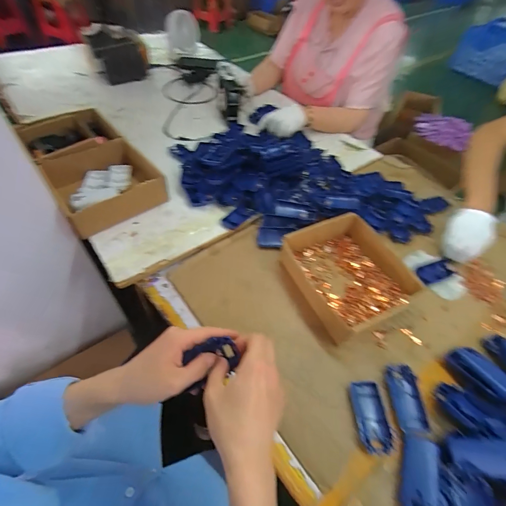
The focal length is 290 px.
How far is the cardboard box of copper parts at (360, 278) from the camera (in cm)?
57.1
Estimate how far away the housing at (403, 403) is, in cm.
46.1
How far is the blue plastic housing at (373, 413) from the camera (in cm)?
44.7
